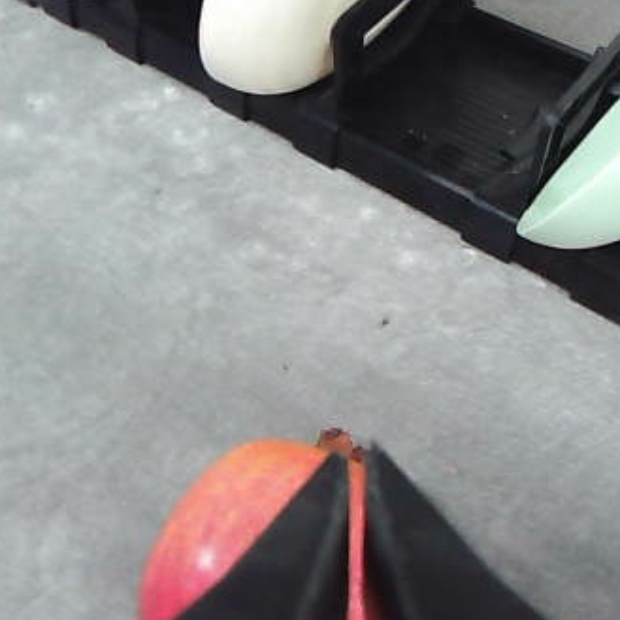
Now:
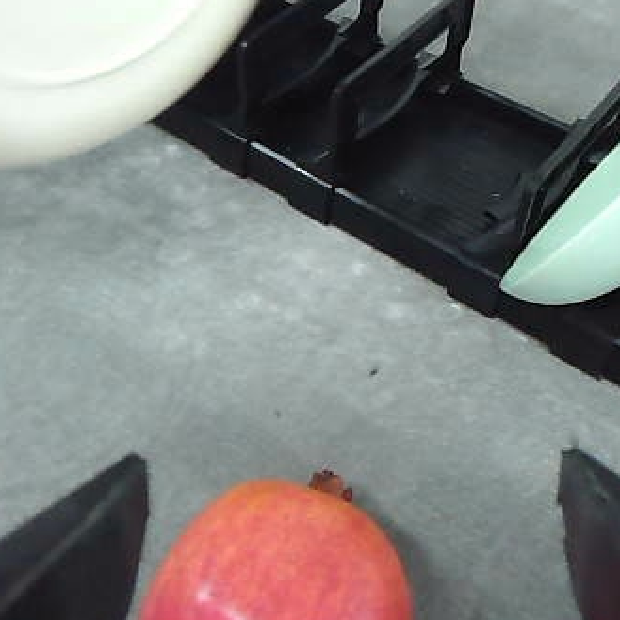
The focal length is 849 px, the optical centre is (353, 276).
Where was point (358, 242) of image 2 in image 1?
[367, 185]
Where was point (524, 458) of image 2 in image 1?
[544, 410]
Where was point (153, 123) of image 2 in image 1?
[149, 65]
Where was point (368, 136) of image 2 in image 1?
[375, 73]
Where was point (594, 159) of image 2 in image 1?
[617, 90]
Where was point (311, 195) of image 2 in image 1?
[317, 136]
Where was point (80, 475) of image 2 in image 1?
[81, 435]
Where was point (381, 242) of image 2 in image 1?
[391, 185]
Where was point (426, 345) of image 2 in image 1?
[439, 293]
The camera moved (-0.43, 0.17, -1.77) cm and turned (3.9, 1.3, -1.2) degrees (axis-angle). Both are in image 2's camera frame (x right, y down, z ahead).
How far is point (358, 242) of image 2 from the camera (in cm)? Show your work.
In image 1: (367, 185)
Lens distortion: small
With the camera's turn undone = (367, 185) rotated by (-3.9, -1.3, 1.2) degrees = (349, 243)
Disparity in x = 349 - 358 = -9 px, too small to triangulate
Estimated depth ≈ 40.3 cm
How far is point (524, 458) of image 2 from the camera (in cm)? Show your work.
In image 1: (544, 410)
Lens distortion: small
With the camera's turn undone = (544, 410) rotated by (-3.9, -1.3, 1.2) degrees = (523, 473)
Disparity in y = 473 - 458 = 15 px
Pixels from centre = 473 - 276 = 197 px
Depth = (focal length × move down - pixels from centre × move ahead) / disparity = (849 × 0.17 - 197 × (-1.77)) / 15 = (144.33 - (-348.69)) / 15 = 493.02 / 15 = 32.9 cm
